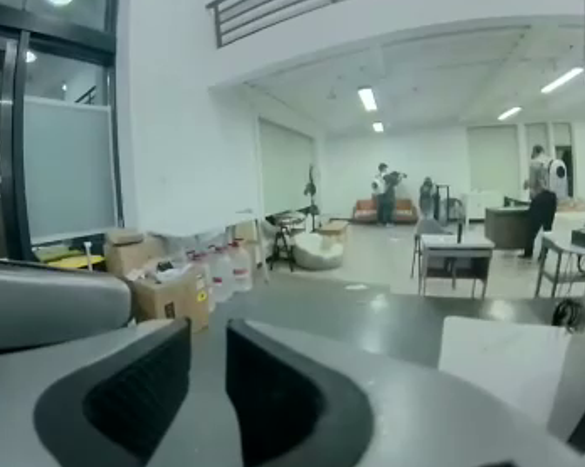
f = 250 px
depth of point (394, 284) 11.1 feet
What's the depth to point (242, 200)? 11.8 feet
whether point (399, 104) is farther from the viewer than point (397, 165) no
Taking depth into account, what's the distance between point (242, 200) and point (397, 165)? 16.0 feet
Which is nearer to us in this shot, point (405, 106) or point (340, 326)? point (340, 326)
